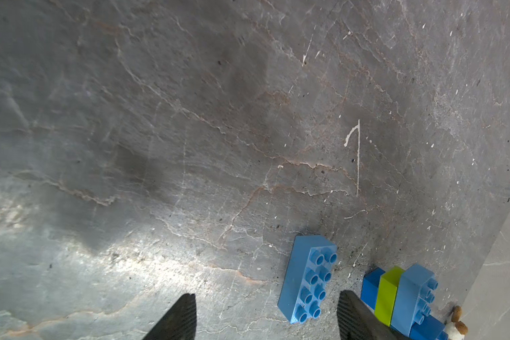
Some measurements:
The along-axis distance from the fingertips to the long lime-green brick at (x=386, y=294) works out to 10.5 cm.
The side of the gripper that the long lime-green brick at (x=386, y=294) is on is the right.
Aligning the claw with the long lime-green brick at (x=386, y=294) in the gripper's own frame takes 13.2 cm right and 12.7 cm down.
